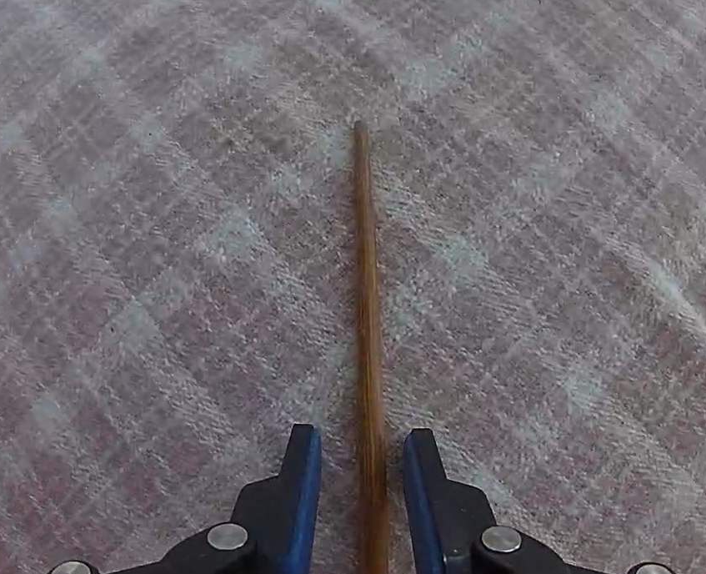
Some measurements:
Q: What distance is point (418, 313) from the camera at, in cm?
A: Somewhere near 13.4 centimetres.
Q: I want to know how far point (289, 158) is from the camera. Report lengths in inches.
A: About 5.8 inches.
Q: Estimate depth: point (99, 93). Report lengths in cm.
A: About 15.7 centimetres.
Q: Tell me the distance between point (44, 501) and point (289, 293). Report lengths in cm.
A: They're about 9.9 centimetres apart.
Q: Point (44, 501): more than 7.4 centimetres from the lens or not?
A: Yep
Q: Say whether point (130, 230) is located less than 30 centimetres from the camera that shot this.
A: Yep
